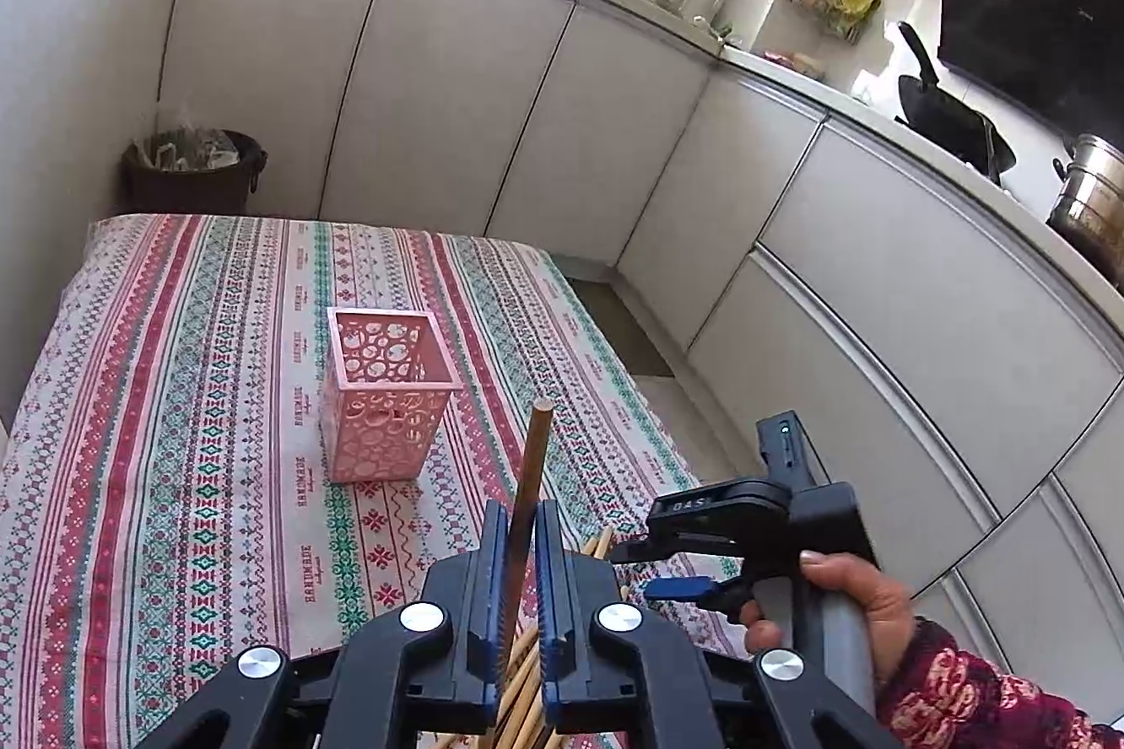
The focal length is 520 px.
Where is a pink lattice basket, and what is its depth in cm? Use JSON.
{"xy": [405, 406], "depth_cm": 32.6}
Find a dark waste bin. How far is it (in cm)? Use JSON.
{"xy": [147, 190], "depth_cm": 65.2}
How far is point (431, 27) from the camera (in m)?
0.840
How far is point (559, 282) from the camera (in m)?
0.699
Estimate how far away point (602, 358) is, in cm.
60.0
